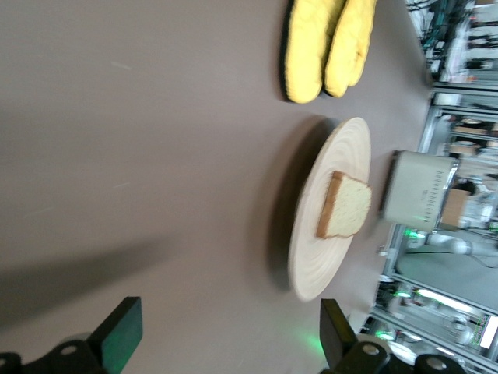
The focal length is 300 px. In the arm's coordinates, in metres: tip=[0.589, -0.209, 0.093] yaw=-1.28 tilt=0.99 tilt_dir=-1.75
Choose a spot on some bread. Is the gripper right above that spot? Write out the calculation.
Bread: pixel (348, 200)
Going straight down, the gripper lands at: (136, 247)
Error right in the image: about 0.320 m
Error up in the image: about -0.096 m, ignoring height (the point only appears above the landing spot because of the viewpoint)
Image right, in the arm's axes = (cos(yaw), sin(yaw)) = (cos(-1.28), sin(-1.28)) = (0.287, -0.958)
Image up, in the arm's axes = (-sin(yaw), cos(yaw)) = (0.958, 0.287)
Move = error right * image right + error up * image up = 0.320 * (0.287, -0.958) + (-0.096) * (0.958, 0.287) = (0.000, -0.334) m
Target = tip + move = (0.589, -0.209) + (0.000, -0.334) = (0.589, -0.543) m
Length of the move = sqrt(0.000^2 + (-0.334)^2) = 0.334 m
Lined up (within 0.02 m)? 0.334 >= 0.02, so no
